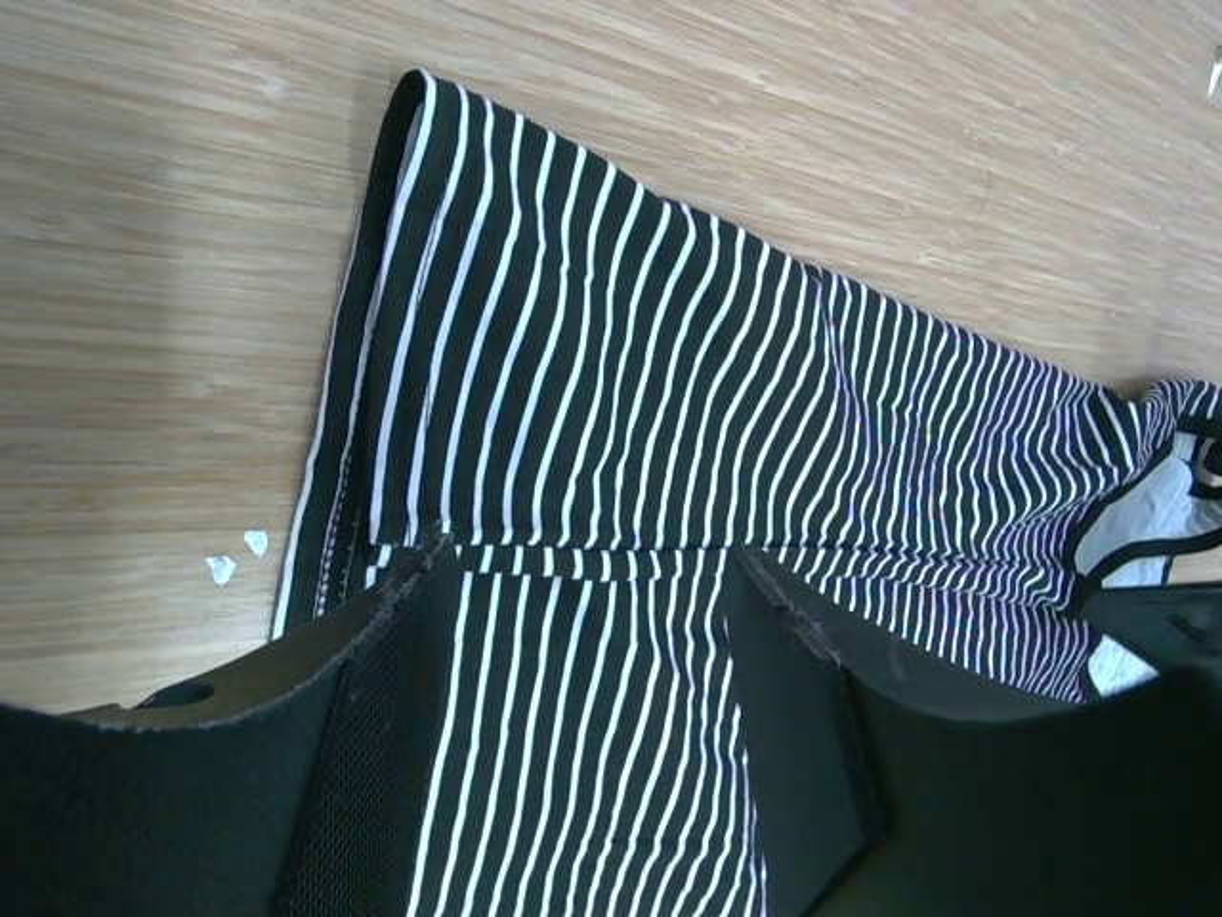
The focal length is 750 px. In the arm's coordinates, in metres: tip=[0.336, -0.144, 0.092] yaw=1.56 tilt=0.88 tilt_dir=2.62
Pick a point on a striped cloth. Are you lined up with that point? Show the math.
Striped cloth: at (587, 381)
Spot straight below the gripper: (458, 494)
Gap right in the image ≈ 0.042 m
Gap up in the image ≈ 0.031 m
Image right, in the arm's axes = (cos(yaw), sin(yaw)) = (cos(1.56), sin(1.56)) = (0.011, 1.000)
Image up, in the arm's axes = (-sin(yaw), cos(yaw)) = (-1.000, 0.011)
Move = gap right × image right + gap up × image up = 0.042 × (0.011, 1.000) + 0.031 × (-1.000, 0.011) = (-0.031, 0.042) m
Goal = tip + move = (0.336, -0.144) + (-0.031, 0.042) = (0.305, -0.102) m
Length of the move = √((-0.031)² + 0.042²) = 0.052 m
Lined up (within 0.02 m)? 0.052 ≥ 0.02, so no
